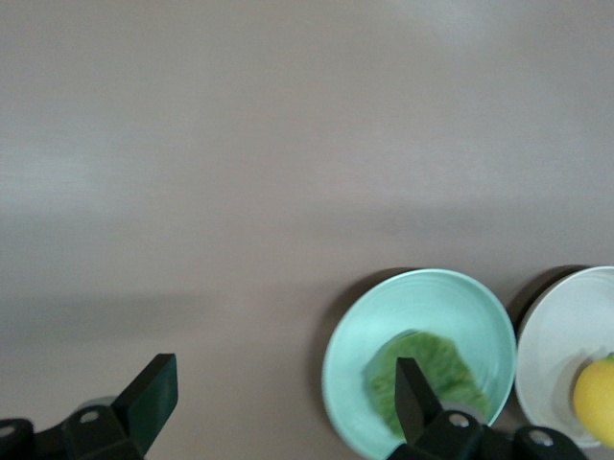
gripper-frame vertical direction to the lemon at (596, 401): down
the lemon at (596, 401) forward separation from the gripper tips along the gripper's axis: 18.9 centimetres
